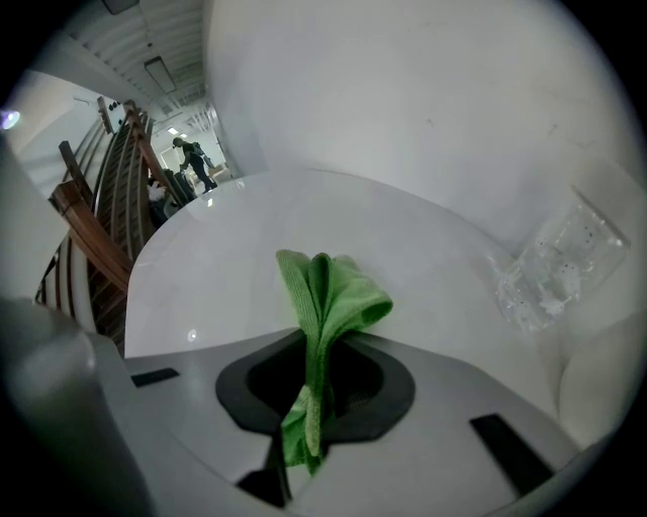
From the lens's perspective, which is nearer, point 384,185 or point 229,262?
point 229,262

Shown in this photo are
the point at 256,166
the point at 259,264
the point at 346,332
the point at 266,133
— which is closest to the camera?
the point at 346,332

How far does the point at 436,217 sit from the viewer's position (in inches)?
7.31

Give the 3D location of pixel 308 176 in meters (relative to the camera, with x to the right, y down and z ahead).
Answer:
(-0.029, -0.202, 0.369)

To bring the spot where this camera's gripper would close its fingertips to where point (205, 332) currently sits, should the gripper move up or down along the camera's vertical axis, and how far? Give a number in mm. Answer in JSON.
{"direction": "down", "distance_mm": 30}

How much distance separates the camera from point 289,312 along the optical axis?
13.5cm

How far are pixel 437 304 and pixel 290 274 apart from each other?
128 millimetres

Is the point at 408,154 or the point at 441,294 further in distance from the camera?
the point at 408,154

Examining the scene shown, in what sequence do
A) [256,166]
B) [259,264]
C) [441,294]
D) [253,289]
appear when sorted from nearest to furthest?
1. [441,294]
2. [253,289]
3. [259,264]
4. [256,166]

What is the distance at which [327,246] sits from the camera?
183 mm

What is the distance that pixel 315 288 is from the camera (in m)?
0.104

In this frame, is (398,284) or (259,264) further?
(259,264)

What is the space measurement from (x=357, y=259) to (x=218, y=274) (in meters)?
0.181

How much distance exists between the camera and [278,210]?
0.270 meters

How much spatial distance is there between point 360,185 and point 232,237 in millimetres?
259

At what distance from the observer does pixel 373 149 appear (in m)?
0.252

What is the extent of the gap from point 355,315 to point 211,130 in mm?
4510

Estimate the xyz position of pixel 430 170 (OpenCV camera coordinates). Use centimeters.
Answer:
(16.8, -12.9, 18.7)

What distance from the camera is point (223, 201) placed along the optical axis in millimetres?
379

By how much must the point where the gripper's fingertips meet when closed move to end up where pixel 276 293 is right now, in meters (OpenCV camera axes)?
(-0.038, -0.013, 0.045)

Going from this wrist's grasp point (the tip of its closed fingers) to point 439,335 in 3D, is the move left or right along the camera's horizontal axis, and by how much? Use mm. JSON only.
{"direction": "right", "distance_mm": 101}

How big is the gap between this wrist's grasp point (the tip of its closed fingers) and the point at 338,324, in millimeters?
25

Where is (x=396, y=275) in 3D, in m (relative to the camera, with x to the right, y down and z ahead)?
(0.075, 0.020, 0.140)

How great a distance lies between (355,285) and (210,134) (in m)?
4.470

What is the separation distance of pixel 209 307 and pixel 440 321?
234mm

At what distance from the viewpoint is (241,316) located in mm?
139

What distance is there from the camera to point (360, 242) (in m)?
0.178
